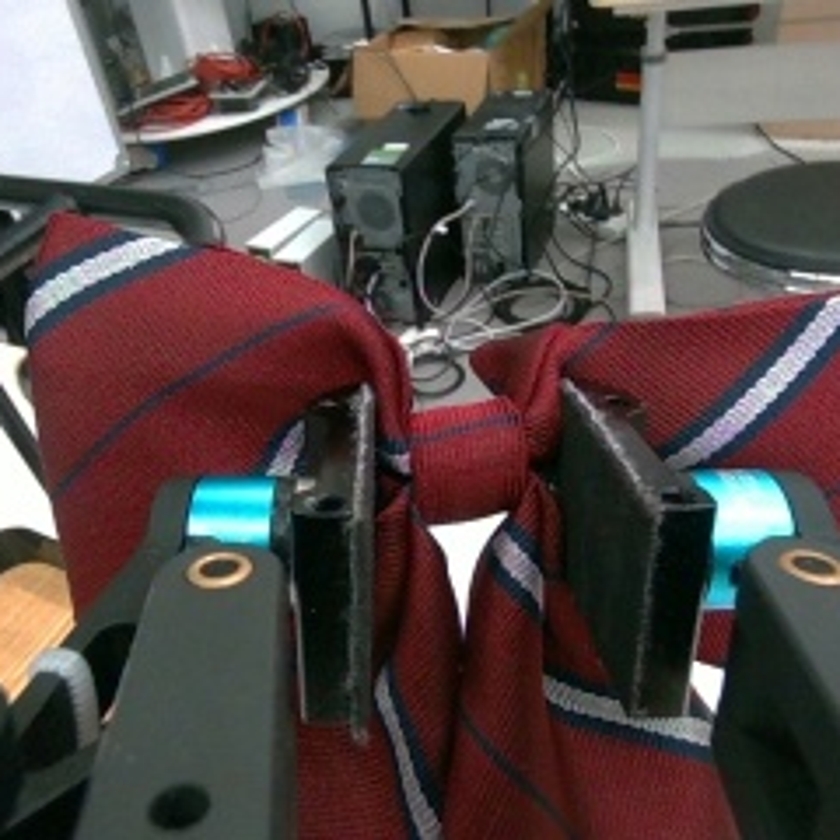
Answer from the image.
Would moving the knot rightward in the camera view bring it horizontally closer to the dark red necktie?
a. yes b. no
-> b
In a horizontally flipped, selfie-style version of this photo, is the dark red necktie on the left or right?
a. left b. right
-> b
